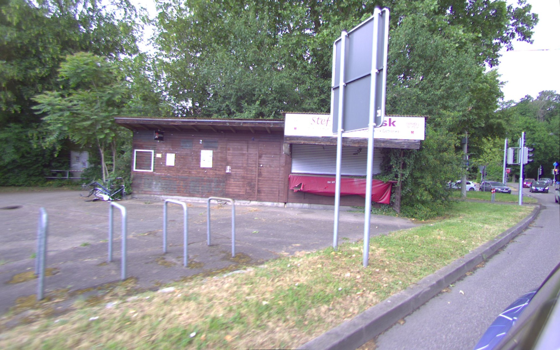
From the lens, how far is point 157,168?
35.0 feet

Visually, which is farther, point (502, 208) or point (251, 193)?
point (502, 208)

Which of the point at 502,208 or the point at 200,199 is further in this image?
the point at 502,208

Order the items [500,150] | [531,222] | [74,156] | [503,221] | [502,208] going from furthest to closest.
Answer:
[500,150] > [74,156] > [502,208] > [531,222] > [503,221]

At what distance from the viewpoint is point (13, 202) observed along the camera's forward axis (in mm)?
10449

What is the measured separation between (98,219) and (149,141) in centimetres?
392

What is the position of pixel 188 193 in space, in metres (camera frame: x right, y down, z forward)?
(-3.17, 0.76, 10.48)

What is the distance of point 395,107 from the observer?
34.2 ft

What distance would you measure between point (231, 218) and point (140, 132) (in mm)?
5484

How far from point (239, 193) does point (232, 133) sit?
2065 millimetres

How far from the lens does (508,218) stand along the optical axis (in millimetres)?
9600

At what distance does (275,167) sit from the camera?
10.1 metres

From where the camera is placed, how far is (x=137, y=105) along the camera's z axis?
475 inches

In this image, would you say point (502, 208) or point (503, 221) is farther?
point (502, 208)

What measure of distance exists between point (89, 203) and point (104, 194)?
780 mm

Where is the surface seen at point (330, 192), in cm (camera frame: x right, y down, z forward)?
(178, 65, 940)

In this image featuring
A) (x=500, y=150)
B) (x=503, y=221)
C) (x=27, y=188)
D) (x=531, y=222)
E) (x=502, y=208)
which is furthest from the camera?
(x=500, y=150)

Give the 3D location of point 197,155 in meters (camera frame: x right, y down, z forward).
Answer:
(-2.85, -0.55, 10.41)

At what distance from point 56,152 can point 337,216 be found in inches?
668

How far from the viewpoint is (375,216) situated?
28.9 feet

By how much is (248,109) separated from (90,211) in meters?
6.60

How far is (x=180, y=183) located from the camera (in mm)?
10486

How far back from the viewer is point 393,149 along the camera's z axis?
330 inches
